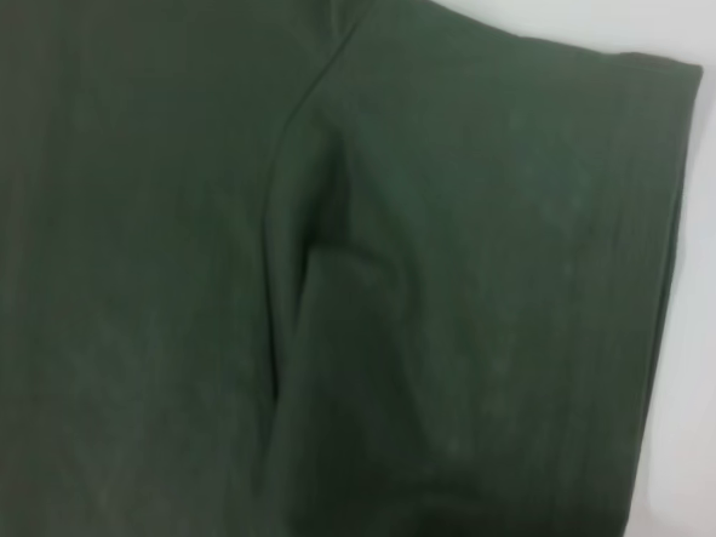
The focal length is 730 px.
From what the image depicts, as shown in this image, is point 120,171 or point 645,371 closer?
point 645,371

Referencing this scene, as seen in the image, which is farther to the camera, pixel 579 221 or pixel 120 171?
pixel 120 171

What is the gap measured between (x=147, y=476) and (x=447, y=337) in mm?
104

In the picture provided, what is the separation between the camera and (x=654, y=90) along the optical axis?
0.691ft

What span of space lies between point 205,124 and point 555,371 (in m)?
0.138

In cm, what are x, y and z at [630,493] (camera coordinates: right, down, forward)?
(7.3, 6.1, 19.7)

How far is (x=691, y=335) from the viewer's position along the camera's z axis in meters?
0.198

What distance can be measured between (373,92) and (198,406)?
0.373 feet

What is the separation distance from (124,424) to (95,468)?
1.7 cm

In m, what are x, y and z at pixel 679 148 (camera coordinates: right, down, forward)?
(0.089, -0.033, 0.205)

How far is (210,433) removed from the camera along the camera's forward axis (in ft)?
0.747

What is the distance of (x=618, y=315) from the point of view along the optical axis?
0.205 metres

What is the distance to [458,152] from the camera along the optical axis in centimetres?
22.5

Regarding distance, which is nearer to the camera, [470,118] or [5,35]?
[470,118]

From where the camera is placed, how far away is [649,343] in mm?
201

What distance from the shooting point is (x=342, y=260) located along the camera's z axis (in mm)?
226

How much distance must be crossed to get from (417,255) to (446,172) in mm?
27

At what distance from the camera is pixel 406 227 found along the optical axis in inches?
8.82

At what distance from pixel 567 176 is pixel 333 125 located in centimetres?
7.4

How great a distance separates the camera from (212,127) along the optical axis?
0.808 feet

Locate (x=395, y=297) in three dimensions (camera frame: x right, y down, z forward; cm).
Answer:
(1.1, 0.9, 22.2)
